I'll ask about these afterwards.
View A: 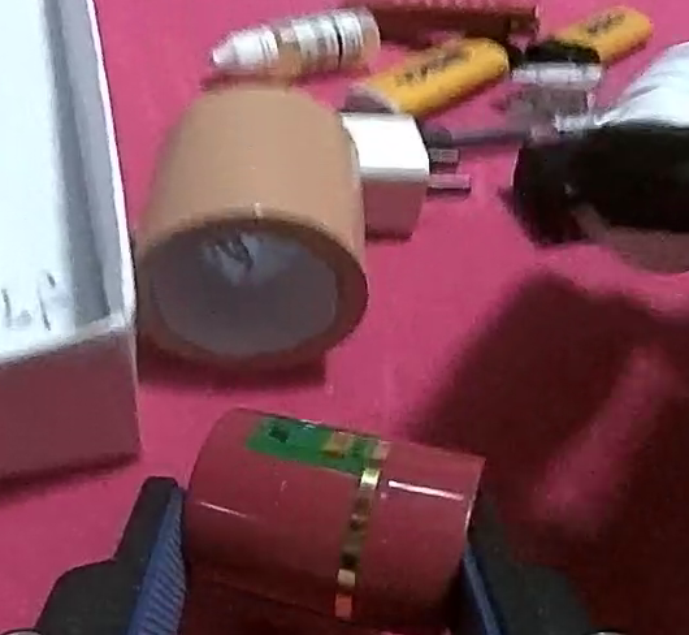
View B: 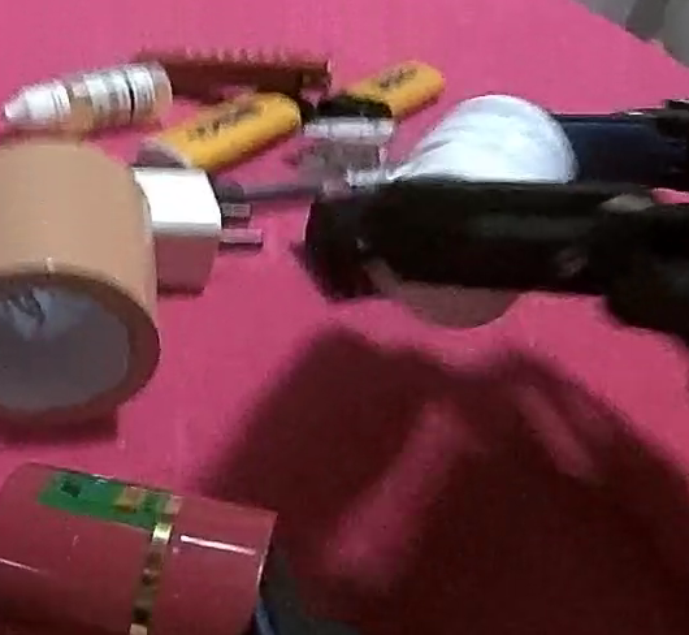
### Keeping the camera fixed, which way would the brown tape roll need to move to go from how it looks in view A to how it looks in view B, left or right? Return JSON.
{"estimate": "left"}

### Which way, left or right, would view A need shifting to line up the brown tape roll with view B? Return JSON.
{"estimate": "left"}

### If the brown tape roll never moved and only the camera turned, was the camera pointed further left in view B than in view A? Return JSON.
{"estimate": "no"}

